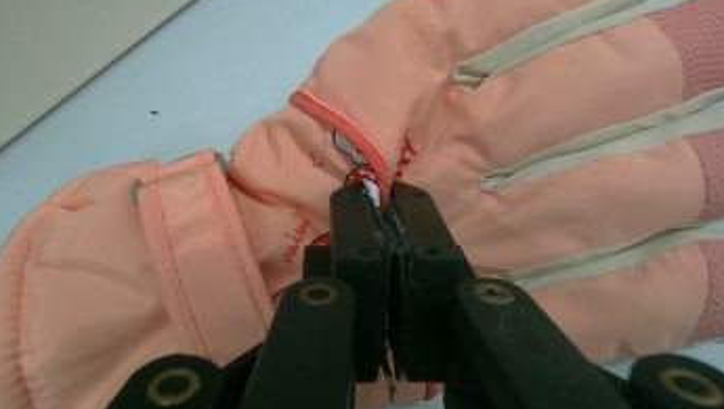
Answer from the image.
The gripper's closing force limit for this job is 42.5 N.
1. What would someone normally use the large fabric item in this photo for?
It is worn on a hand to keep it warm and protected.
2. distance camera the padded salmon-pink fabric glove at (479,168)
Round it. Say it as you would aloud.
Eleven centimetres.
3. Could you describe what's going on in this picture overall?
A padded salmon-pink glove with pale trim between its fingers and red stitching lies on a light surface. A black two-jawed gripper reaches in from the bottom of the view and is positioned over the middle of the glove, with its jaws close together.
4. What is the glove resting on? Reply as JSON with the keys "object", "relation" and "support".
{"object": "glove", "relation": "on", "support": "light-coloured surface"}
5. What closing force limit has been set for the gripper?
42.5 N
